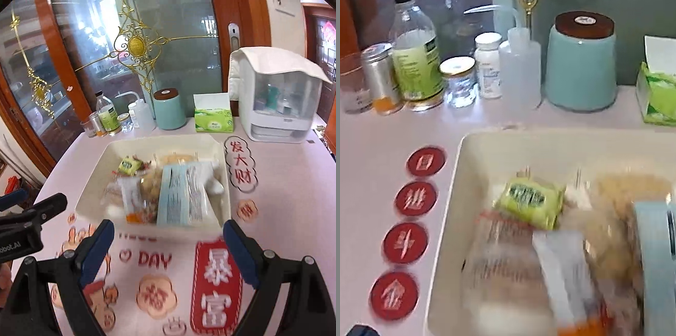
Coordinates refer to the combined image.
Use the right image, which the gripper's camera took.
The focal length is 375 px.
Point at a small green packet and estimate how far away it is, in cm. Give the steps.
Pixel: (529, 198)
Edge pixels: (503, 191), (561, 212)
Size in pixels = √((561 − 503)² + (212 − 191)²) = 62 px
Actual size ≈ 6.4 cm
Depth = focal length × actual size / size in pixels = 375 × 6.4 / 62 = 38.7 cm
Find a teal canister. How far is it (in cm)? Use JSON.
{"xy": [580, 60], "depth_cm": 49.1}
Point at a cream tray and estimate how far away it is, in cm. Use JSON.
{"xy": [452, 238], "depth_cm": 33.3}
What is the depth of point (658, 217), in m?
0.333
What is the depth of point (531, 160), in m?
0.423
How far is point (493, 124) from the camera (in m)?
0.543
